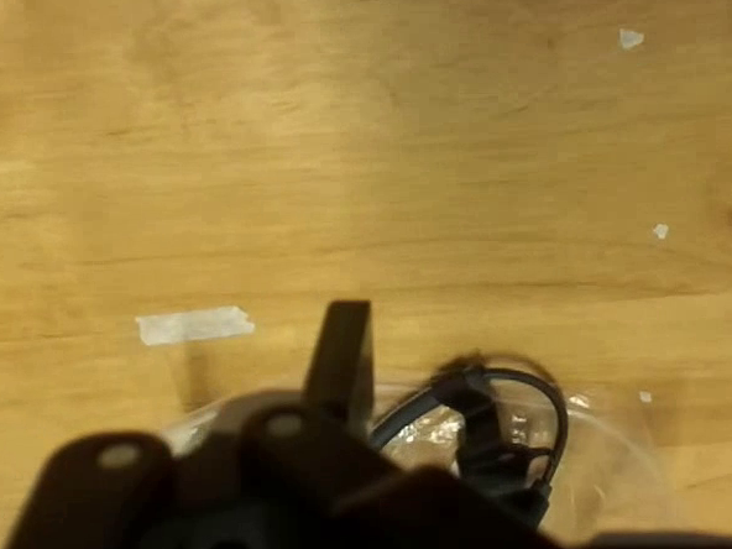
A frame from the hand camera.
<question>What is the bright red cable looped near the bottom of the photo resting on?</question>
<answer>The cable is black, not red; it's with clear plastic.</answer>
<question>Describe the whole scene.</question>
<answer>A dark gripper reaches in from the bottom over a light wooden surface. Near it, a looped black cable lies with clear, shiny plastic. A strip of whitish tape and a few small pale scraps are stuck to the wood.</answer>
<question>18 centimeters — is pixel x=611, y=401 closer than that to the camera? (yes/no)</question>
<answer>No.</answer>
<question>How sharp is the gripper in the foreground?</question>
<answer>The gripper is dark and blurry, with little detail visible.</answer>
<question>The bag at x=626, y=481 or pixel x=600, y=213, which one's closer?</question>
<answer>Pixel x=600, y=213.</answer>
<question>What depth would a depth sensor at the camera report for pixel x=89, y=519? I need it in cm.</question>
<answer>Around 9.9 centimeters.</answer>
